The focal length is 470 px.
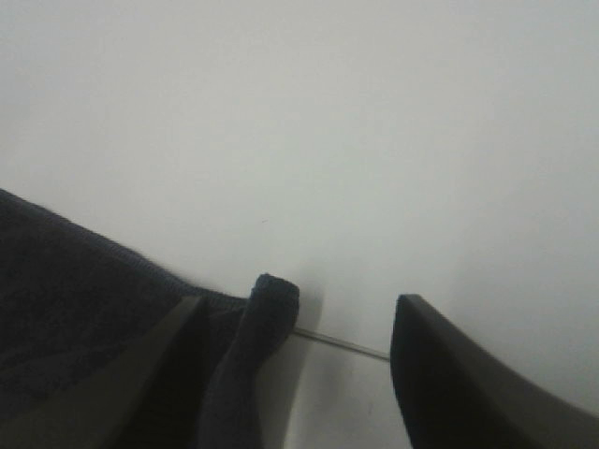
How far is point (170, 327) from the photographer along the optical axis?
0.097m

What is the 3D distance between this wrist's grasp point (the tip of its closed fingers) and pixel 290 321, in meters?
0.062

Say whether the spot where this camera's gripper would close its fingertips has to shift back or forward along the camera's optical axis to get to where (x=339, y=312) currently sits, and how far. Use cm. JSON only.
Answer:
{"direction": "forward", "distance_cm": 7.2}

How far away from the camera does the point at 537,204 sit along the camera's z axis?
0.208m

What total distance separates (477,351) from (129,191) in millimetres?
192

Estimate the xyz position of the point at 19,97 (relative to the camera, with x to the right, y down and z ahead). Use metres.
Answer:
(-0.165, -0.065, 0.279)

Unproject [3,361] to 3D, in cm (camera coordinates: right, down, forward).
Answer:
(-12.1, 6.2, 19.3)

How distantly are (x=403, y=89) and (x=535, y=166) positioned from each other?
3.03 inches

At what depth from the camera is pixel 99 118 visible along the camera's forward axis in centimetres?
26.4

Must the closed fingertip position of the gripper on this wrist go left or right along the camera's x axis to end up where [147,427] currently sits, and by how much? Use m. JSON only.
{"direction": "left", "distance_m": 0.024}

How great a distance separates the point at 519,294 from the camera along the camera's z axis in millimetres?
188

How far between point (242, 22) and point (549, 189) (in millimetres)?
200

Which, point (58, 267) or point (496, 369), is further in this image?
point (58, 267)

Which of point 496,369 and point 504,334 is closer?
point 496,369

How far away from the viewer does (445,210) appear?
8.33 inches

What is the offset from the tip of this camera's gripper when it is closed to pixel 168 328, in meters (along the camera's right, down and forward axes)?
(-0.027, -0.006, -0.023)

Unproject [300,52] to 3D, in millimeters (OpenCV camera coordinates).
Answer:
(1, -91, 274)

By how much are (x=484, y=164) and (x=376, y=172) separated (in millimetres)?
50

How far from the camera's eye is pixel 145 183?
0.238 m

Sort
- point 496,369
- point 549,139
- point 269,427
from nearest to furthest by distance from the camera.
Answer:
point 496,369 < point 269,427 < point 549,139

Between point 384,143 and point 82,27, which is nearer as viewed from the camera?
point 384,143

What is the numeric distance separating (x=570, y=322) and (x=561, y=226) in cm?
4.2

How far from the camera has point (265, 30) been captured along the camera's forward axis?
28.8cm

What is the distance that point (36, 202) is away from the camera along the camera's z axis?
237 millimetres

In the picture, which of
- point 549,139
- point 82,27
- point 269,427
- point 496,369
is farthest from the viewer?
point 82,27

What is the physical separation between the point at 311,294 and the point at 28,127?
0.621ft

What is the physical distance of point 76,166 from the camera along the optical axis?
0.810 feet
